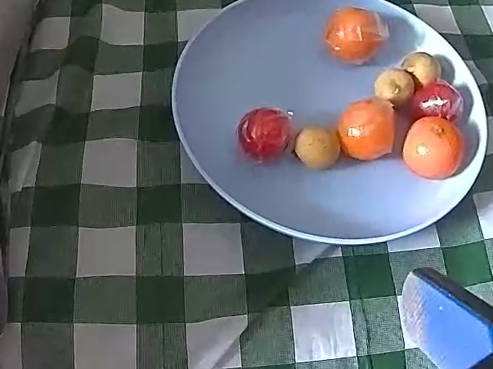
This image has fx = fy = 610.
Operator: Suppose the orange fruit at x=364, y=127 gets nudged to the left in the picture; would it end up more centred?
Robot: Yes
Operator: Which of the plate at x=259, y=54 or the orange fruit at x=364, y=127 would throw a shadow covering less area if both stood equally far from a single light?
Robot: The orange fruit
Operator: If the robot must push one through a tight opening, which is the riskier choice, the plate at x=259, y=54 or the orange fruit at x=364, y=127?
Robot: The plate
